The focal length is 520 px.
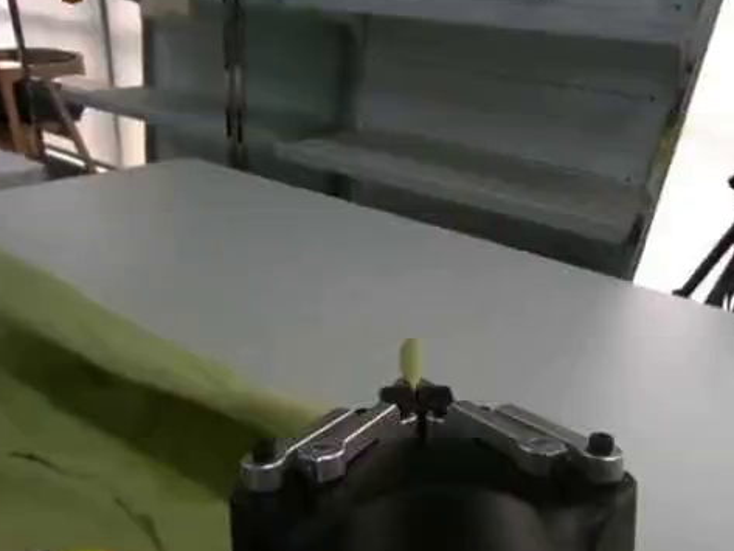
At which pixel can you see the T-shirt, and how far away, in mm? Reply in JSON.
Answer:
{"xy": [73, 348], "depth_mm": 348}

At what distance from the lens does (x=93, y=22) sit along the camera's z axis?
253.0 cm

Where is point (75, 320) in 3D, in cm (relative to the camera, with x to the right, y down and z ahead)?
(-19.7, 3.1, 35.9)

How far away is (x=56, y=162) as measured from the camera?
287.4cm

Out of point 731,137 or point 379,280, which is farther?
point 731,137

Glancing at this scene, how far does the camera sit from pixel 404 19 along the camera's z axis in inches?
57.03

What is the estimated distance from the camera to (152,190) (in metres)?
0.763

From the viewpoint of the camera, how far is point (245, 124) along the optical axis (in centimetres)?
132.0

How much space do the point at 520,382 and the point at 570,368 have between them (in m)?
0.052

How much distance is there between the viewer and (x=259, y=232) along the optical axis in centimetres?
64.5

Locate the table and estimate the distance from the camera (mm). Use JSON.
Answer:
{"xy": [522, 317], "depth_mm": 487}

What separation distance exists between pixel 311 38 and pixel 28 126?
1666 millimetres

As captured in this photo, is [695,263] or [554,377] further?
[695,263]

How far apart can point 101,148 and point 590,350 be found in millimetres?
2899

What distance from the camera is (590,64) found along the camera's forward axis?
4.009ft

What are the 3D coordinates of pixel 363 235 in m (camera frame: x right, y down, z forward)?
(-0.003, -0.051, 0.658)

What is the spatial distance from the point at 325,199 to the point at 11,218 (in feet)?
1.267

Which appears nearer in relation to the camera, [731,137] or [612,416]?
[612,416]

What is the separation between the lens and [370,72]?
155.3 centimetres
